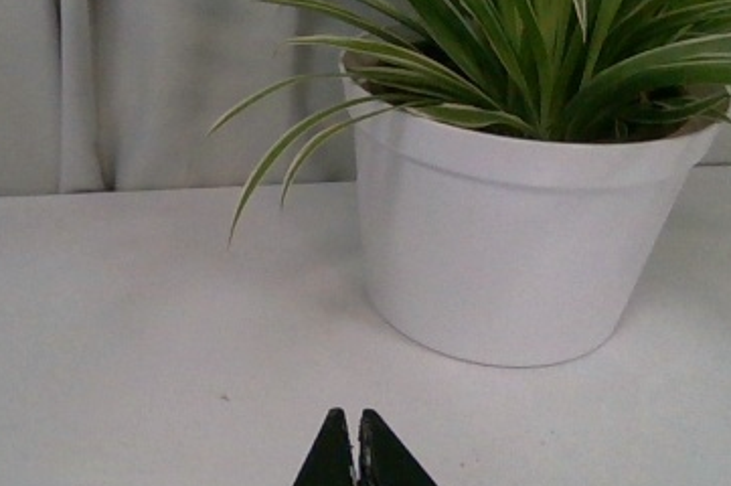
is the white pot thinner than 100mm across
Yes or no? no
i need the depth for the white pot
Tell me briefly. It's 344mm away.
